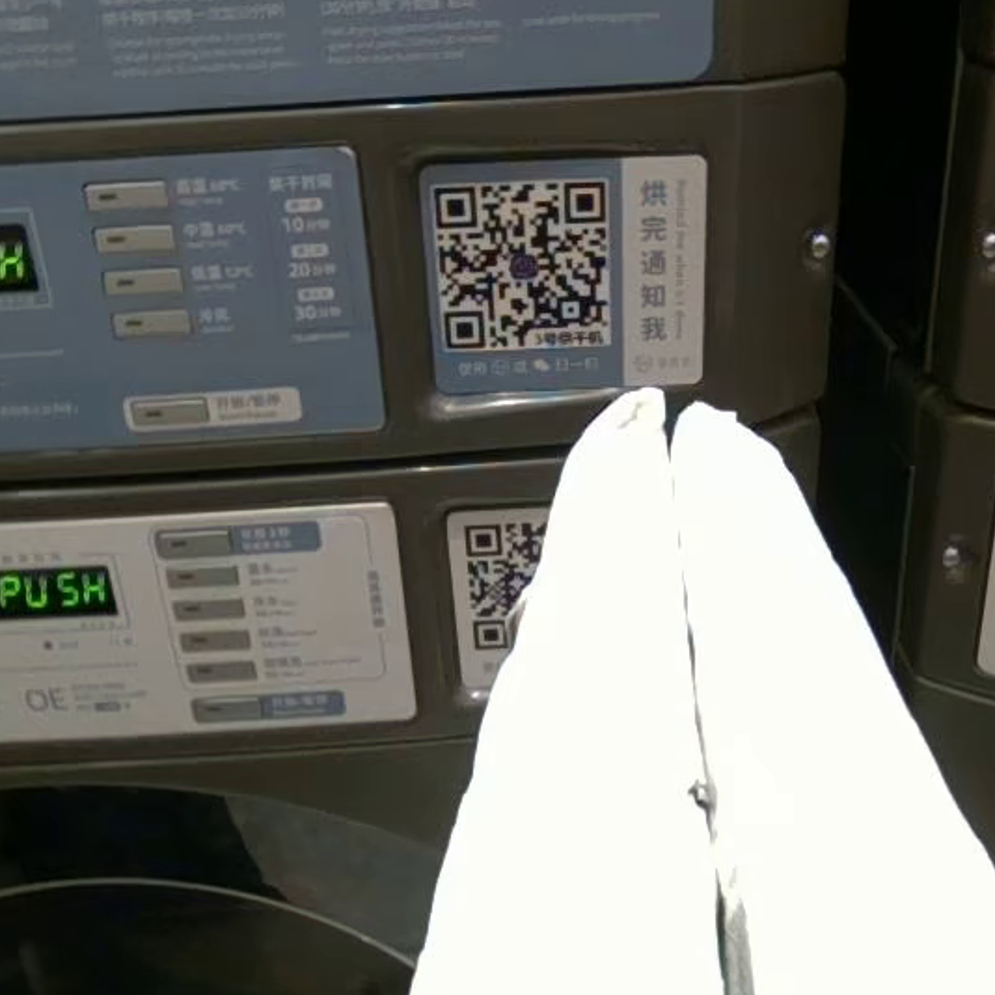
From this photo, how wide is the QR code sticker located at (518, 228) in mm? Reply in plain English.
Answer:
A grasp on the QR code sticker located at (518, 228) requires a jaw opening of about 62 millimeters.
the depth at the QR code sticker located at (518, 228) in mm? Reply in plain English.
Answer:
Relative to the camera, the QR code sticker located at (518, 228) sits at a depth of 433 millimeters.
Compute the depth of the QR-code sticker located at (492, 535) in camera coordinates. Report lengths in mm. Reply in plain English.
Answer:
The QR-code sticker located at (492, 535) appears at a camera distance of 490 millimeters.
